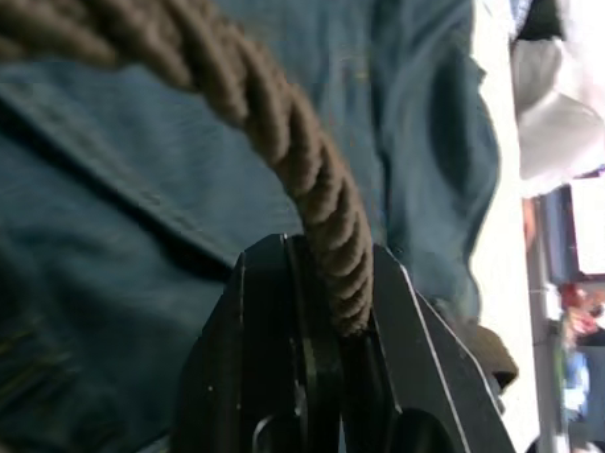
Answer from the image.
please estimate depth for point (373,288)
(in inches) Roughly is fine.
3 in.
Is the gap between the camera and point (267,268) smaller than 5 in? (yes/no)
Yes.
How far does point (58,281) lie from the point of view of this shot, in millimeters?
123 mm.
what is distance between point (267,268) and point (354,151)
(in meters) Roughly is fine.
0.20 m.
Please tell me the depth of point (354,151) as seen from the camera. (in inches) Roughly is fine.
11 in.
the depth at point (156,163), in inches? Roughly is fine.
6 in.
